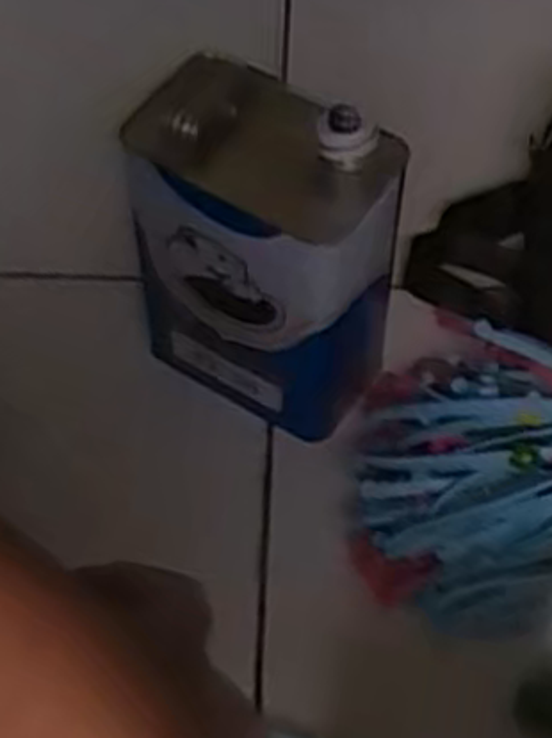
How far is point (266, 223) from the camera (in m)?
0.807
